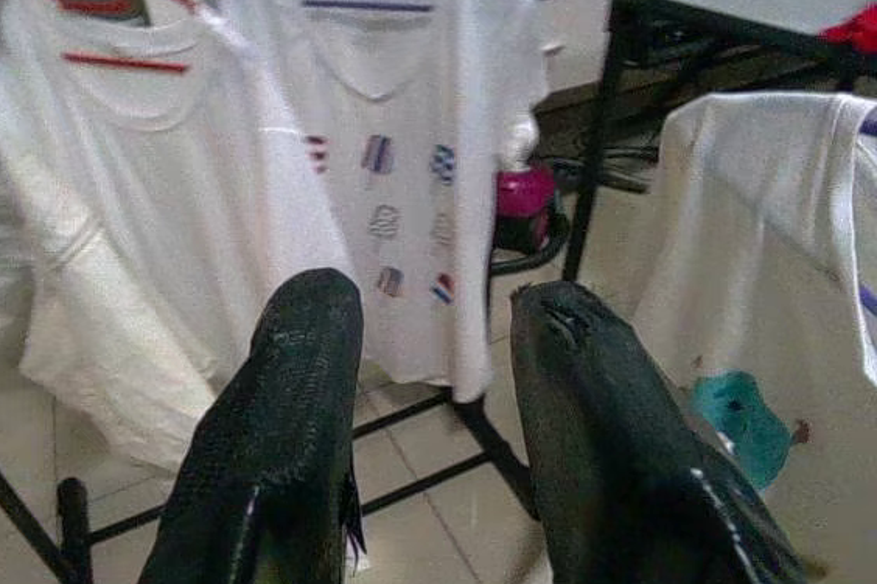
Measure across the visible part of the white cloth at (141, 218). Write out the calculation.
Physical size ~ 22.4 cm
Opposite edges: (32, 235), (322, 191)
Apparent size = sqrt((322 - 32)**2 + (235 - 191)**2) = 293 px
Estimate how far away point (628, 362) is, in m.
0.073
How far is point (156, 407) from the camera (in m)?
0.512
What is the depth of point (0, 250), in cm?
49.9
